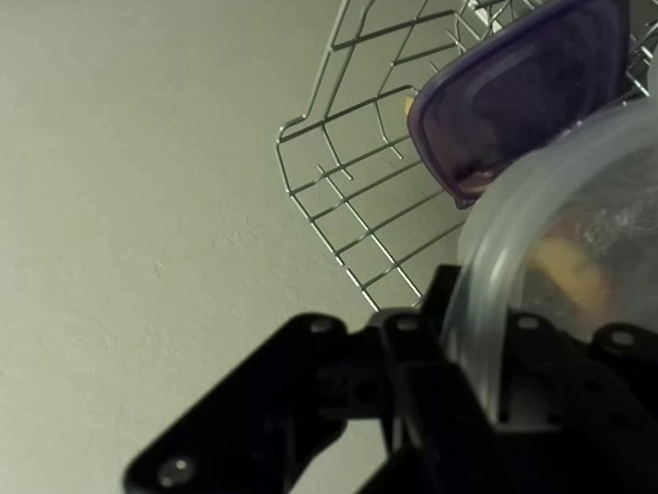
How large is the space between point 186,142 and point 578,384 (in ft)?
2.138

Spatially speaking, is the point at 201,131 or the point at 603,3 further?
the point at 201,131

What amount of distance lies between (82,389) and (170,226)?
18.9 centimetres

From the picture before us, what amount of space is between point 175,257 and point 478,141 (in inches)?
14.02

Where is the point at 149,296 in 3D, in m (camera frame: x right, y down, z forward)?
(-0.185, 0.051, 0.601)

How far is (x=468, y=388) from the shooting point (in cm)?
9.8

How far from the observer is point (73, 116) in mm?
673

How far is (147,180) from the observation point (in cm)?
65.9

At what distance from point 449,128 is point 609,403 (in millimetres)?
318

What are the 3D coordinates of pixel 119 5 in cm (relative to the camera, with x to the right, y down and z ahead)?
(-27.5, -31.8, 77.0)

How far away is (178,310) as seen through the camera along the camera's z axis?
0.603m

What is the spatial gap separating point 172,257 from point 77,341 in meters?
0.125

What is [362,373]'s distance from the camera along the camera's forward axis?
0.116 m

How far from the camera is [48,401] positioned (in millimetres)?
538

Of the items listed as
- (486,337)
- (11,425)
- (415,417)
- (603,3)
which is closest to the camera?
(415,417)

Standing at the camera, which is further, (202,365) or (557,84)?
(202,365)

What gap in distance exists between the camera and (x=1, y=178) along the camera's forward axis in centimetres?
61.7

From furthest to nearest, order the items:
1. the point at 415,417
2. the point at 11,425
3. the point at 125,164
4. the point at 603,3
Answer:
1. the point at 125,164
2. the point at 11,425
3. the point at 603,3
4. the point at 415,417

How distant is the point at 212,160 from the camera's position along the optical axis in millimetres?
693

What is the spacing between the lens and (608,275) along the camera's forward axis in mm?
172

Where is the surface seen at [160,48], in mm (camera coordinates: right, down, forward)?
(-218, -256, 754)

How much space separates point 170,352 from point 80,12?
0.463 m

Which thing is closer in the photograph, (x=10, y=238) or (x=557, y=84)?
(x=557, y=84)
